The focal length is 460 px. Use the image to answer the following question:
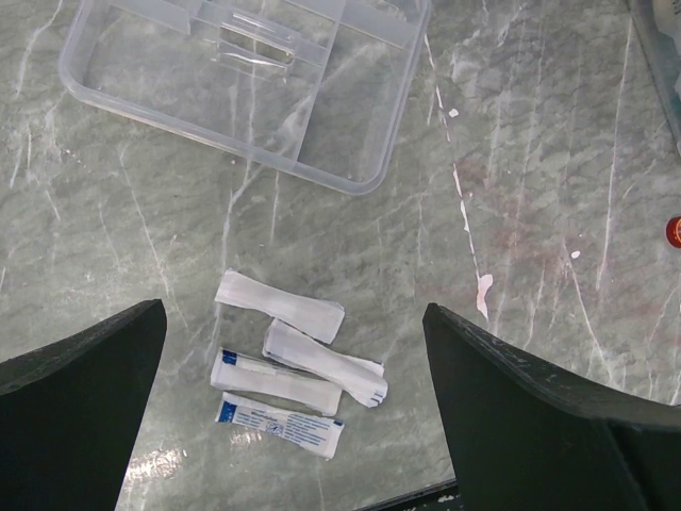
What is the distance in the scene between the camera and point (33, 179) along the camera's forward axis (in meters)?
0.268

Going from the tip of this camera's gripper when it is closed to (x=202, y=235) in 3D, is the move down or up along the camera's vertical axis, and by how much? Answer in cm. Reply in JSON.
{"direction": "up", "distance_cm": 3.1}

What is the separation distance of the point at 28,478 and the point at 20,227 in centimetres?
24.2

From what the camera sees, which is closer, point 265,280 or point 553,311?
point 265,280

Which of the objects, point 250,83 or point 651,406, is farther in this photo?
point 250,83

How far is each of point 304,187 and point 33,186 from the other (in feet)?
0.555

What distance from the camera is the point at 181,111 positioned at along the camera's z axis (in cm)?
29.3

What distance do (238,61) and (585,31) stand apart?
0.277 meters

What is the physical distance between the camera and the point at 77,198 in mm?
274

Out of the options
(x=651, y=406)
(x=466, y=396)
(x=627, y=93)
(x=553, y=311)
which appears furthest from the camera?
(x=627, y=93)

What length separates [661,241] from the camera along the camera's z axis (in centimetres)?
38.2

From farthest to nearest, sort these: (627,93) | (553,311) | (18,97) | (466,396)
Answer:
(627,93)
(553,311)
(18,97)
(466,396)

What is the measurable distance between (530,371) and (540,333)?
282 millimetres

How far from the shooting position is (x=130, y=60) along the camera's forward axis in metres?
0.287

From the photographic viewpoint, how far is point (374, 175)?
318 mm

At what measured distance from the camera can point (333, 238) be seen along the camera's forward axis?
1.029ft

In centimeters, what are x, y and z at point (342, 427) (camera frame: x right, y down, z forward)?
(0.1, 11.4, 30.5)

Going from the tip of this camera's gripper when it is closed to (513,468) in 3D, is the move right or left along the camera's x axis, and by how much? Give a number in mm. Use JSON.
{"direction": "right", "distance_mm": 48}

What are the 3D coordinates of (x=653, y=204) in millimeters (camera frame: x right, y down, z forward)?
(251, -41, 382)

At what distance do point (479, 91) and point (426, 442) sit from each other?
25.8 centimetres

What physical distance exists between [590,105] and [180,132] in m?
0.313

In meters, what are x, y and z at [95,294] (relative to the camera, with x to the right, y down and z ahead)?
(-0.152, 0.024, 0.273)

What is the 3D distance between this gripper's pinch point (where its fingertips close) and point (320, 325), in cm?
15.7

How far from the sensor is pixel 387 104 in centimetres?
33.0

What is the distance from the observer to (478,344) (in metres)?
0.107

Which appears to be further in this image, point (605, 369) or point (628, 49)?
point (628, 49)

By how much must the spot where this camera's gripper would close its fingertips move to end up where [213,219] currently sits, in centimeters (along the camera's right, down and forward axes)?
(-6.7, -4.2, 14.6)
